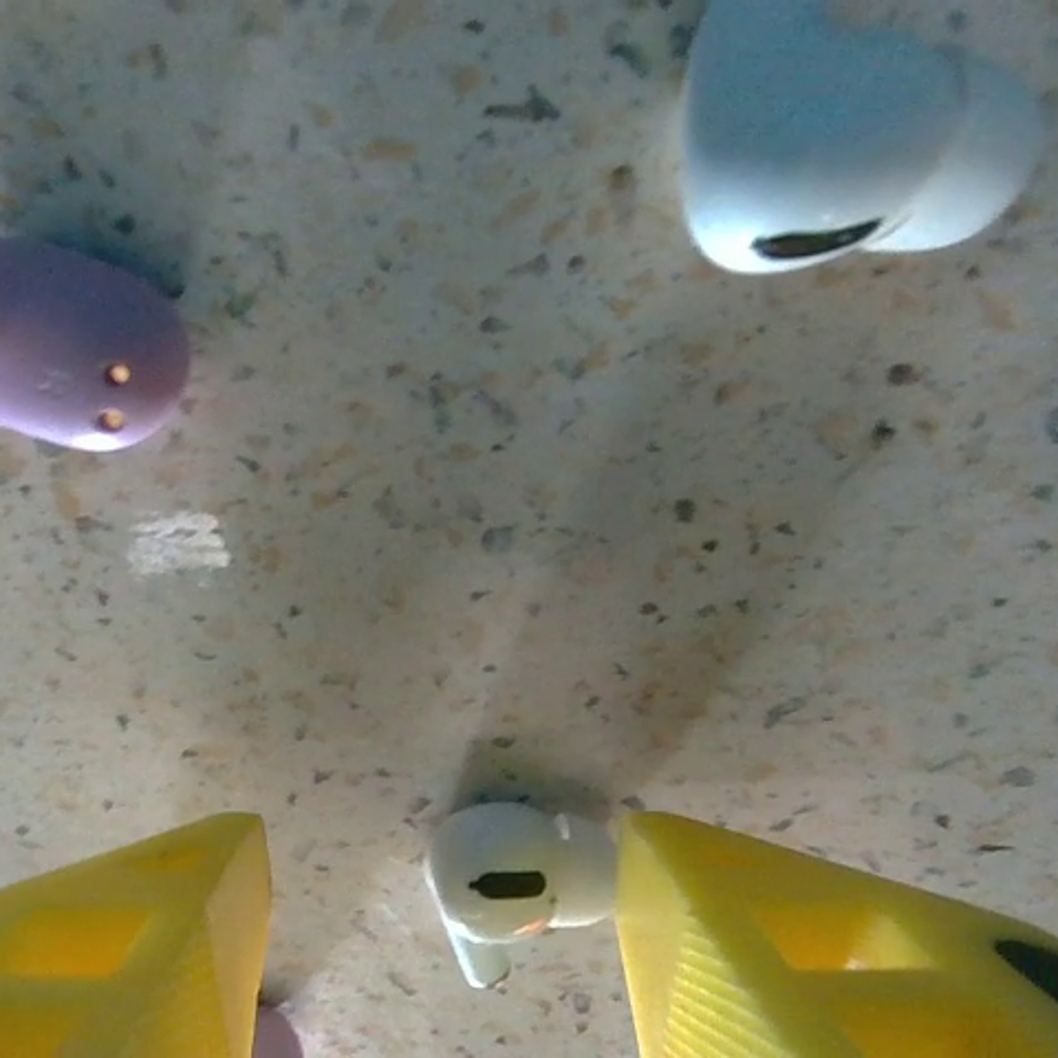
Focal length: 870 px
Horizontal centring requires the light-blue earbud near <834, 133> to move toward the left.
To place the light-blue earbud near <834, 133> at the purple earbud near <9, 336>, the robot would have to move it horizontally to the left in the image.
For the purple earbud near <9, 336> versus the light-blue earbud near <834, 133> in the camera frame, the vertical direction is down.
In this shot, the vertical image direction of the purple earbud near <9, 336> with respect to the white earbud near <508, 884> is up.
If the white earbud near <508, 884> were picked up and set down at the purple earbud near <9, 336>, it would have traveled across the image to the left.
